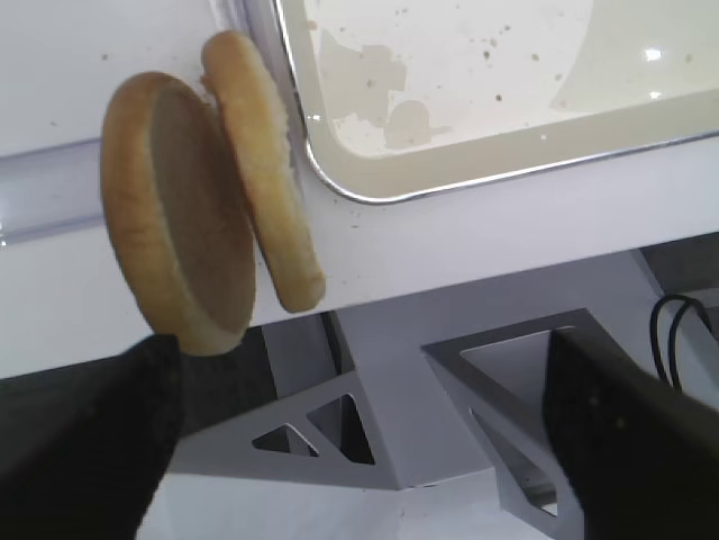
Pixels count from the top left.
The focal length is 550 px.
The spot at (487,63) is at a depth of 8.5 in.
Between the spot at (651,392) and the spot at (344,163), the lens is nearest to the spot at (651,392).
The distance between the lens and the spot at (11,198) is 8.6 in.
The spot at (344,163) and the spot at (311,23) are 2.1 in apart.
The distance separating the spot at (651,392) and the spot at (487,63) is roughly 6.2 in.
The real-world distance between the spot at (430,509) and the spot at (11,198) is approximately 14.3 in.
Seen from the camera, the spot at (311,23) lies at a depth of 7.9 in.
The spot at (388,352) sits 20.2 in from the camera.
